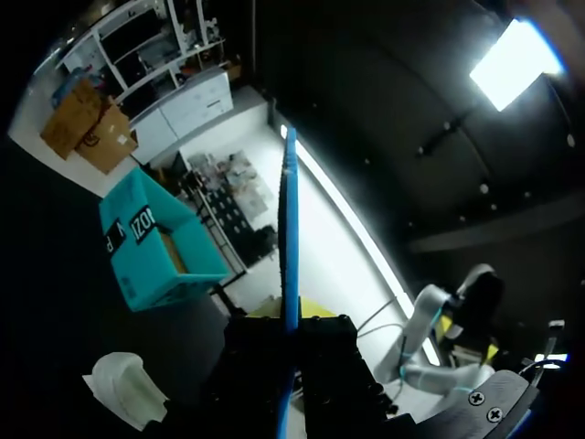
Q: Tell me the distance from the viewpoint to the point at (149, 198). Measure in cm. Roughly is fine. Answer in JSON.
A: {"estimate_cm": 43}
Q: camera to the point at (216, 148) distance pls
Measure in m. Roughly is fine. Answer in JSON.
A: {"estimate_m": 3.39}
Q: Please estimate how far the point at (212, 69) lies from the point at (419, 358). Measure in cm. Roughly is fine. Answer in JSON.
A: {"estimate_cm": 668}
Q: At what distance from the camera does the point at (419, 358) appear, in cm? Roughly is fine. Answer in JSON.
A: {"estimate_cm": 282}
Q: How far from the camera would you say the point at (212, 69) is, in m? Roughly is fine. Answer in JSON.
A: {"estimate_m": 2.00}
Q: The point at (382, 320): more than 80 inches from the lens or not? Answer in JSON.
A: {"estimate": true}
